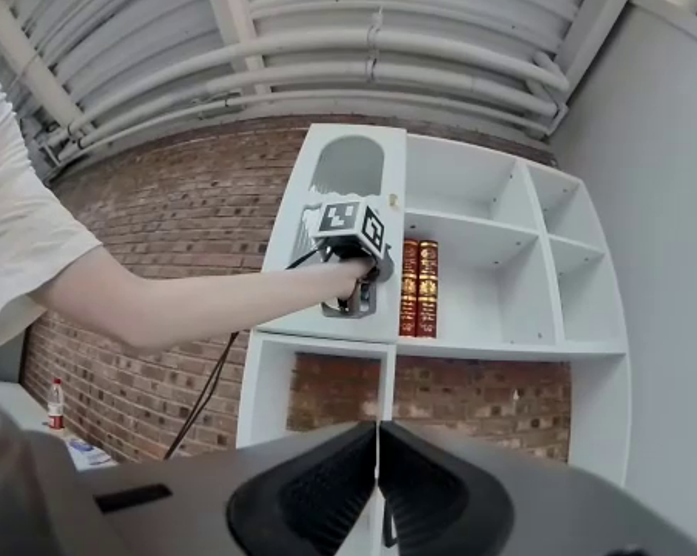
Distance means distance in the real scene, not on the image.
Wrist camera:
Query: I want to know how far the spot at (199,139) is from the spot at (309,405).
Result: 167.8 cm
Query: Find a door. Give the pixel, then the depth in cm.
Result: (338,193), 57.0 cm
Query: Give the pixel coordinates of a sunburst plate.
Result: I don't see any sunburst plate in this image.
